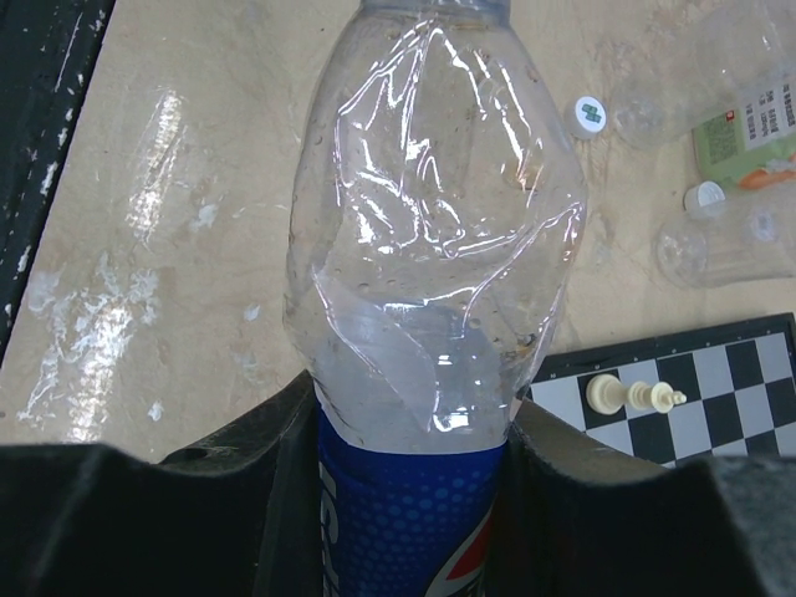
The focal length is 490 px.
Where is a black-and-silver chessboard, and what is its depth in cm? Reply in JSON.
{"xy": [734, 370], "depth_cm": 37.2}
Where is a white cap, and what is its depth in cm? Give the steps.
Position in the image: (585, 117)
Edge pixels: (570, 132), (601, 101)
Apparent size = sqrt((601 - 570)^2 + (132 - 101)^2) = 44 px
True size ≈ 3.4 cm
Depth = focal length * true size / apparent size = 490 * 3.4 / 44 = 37.9 cm
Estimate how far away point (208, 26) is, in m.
0.286
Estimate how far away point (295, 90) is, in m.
0.300
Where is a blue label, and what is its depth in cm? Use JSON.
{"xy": [402, 515], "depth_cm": 8.4}
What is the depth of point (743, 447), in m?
0.365
